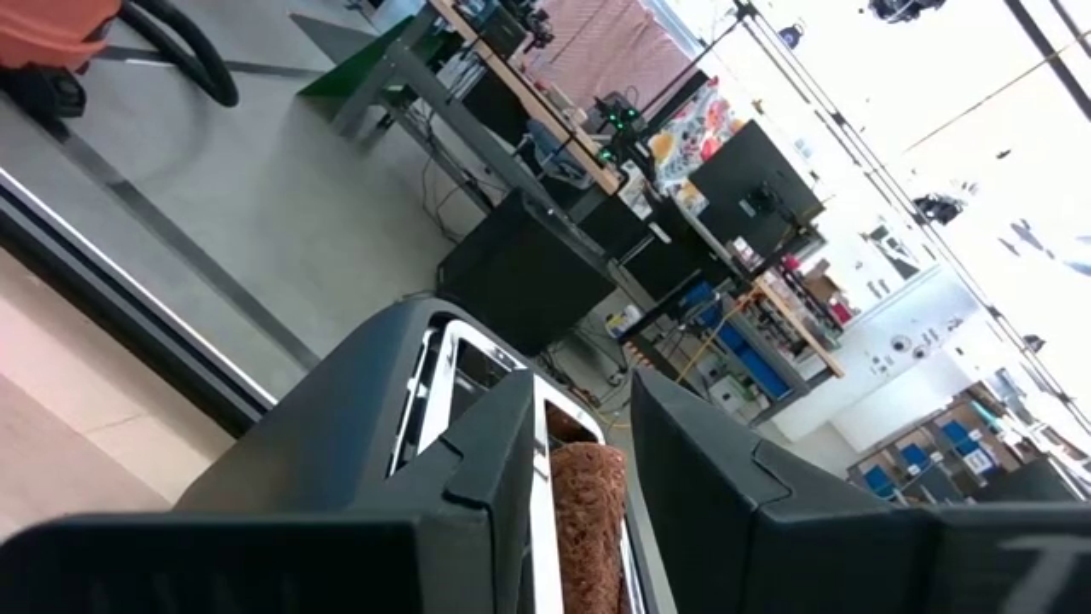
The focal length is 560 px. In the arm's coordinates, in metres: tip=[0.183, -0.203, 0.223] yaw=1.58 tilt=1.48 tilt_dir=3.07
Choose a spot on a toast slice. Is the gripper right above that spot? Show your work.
Toast slice: pixel (585, 522)
Spot straight below the gripper: below the picture
Gap right in the picture ≈ 0.064 m
Gap up in the picture ≈ 0.049 m
Picture right, in the arm's axes = (cos(yaw), sin(yaw)) = (cos(1.58), sin(1.58)) = (-0.009, 1.000)
Picture up, in the arm's axes = (-sin(yaw), cos(yaw)) = (-1.000, -0.009)
Move = gap right * picture right + gap up * picture up = 0.064 * (-0.009, 1.000) + 0.049 * (-1.000, -0.009) = (-0.050, 0.064) m
New position = tip + move = (0.183, -0.203) + (-0.050, 0.064) = (0.133, -0.139) m
Distance to move = sqrt((-0.050)^2 + 0.064^2) = 0.081 m
Lined up (within 0.02 m)? 0.081 >= 0.02, so no
